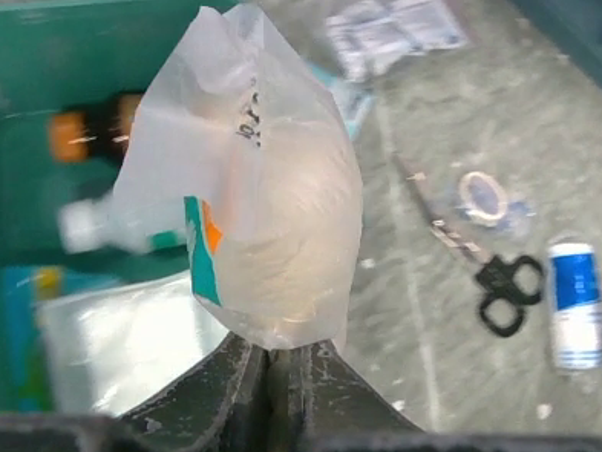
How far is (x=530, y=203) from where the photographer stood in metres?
0.433

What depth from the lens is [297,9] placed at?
0.424m

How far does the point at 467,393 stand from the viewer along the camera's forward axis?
15.65 inches

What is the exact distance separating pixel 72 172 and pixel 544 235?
1.062 ft

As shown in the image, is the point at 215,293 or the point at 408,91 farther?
the point at 408,91

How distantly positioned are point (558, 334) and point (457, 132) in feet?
0.514

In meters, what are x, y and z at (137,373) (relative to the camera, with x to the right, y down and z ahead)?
(-0.087, 0.078, 0.317)

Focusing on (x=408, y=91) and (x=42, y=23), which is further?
(x=408, y=91)

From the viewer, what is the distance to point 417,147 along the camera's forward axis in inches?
16.63

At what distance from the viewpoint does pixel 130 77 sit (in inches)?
13.43

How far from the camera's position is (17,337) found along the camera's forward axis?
1.079ft

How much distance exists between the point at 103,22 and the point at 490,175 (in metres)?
0.279

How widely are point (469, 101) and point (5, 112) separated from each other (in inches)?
12.07

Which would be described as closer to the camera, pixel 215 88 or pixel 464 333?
pixel 215 88

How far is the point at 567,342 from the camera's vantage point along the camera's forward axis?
1.287 feet

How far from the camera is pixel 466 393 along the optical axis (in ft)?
1.304

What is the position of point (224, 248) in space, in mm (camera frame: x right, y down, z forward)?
(-16, 5, 124)

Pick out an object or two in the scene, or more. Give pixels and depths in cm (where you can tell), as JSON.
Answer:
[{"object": "clear bag", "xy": [259, 210]}, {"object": "tape roll", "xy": [484, 196], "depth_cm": 40.6}, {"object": "orange-capped bottle", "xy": [80, 132], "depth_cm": 34.1}, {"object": "clear packet", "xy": [389, 17]}]
